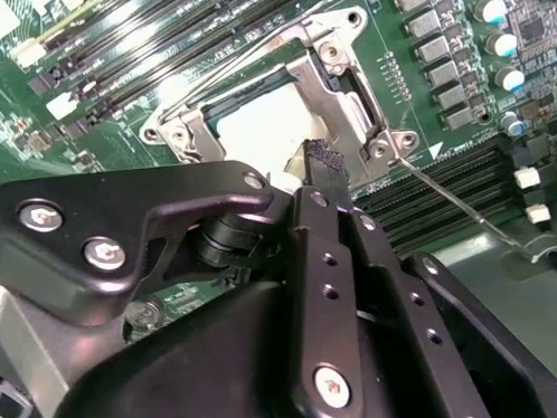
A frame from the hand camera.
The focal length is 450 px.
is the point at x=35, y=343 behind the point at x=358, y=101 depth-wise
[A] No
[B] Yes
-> A
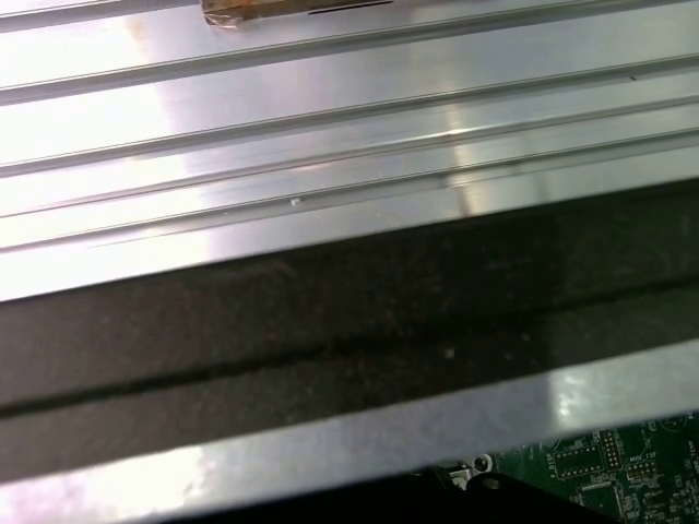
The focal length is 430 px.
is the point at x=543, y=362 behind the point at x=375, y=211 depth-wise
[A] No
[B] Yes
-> A
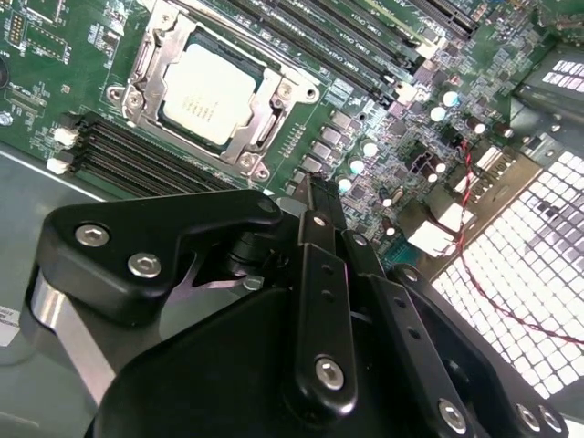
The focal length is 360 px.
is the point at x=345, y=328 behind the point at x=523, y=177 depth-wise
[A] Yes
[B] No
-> B
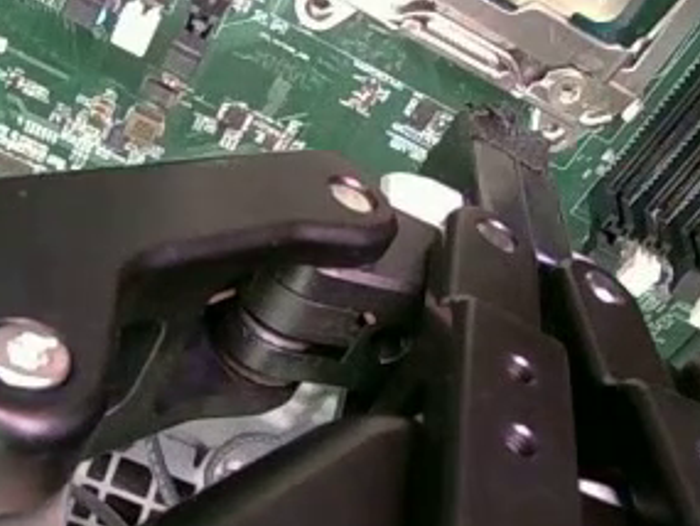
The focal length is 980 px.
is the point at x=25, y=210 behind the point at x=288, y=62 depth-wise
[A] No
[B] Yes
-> A
